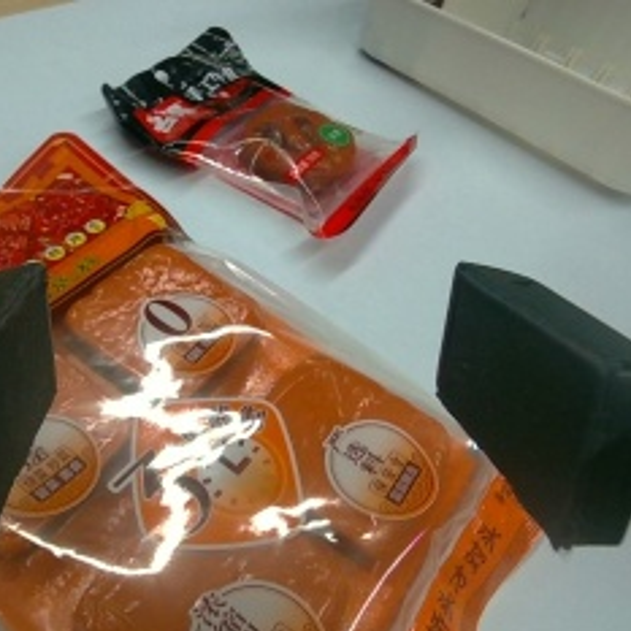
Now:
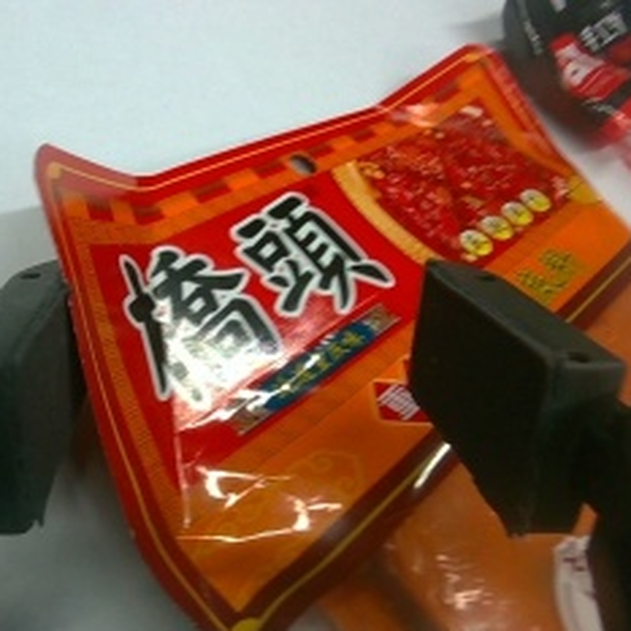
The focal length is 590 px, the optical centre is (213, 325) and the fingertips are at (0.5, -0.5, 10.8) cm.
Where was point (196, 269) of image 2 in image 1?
out of view
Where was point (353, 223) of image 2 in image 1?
out of view
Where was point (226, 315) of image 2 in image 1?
out of view
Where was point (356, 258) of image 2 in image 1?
out of view
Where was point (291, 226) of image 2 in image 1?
out of view
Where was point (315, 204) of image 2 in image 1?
out of view
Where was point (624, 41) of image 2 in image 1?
[228, 87]
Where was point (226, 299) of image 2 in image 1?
out of view
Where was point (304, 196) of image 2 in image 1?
out of view
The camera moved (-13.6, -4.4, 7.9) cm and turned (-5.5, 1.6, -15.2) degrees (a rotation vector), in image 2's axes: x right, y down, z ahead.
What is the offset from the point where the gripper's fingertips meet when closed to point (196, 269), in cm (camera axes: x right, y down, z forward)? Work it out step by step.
In image 1: out of view, so can't triangulate
Depth by eye ≈ 12.3 cm
Right of the camera = (x − centre x) × depth / focal length = (196 − 213) × 12.3 / 590 = -0.4 cm
Down from the camera = (y − centre y) × depth / focal length = (269 − 325) × 12.3 / 590 = -1.2 cm
Offset = (right, down, depth) − fingertips = (-0.4, -1.2, 12.3) − (0.5, -0.5, 10.8) = (-0.9, -0.7, 1.5) cm
If I closed now, would that point be between the fingertips? no
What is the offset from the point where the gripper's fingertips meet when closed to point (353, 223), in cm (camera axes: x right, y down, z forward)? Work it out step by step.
In image 1: out of view, so can't triangulate
Depth by eye ≈ 14.5 cm
Right of the camera = (x − centre x) × depth / focal length = (353 − 213) × 14.5 / 590 = 3.4 cm
Down from the camera = (y − centre y) × depth / focal length = (223 − 325) × 14.5 / 590 = -2.5 cm
Offset = (right, down, depth) − fingertips = (3.4, -2.5, 14.5) − (0.5, -0.5, 10.8) = (2.9, -2.0, 3.7) cm
If I closed now, would that point be between the fingertips? no
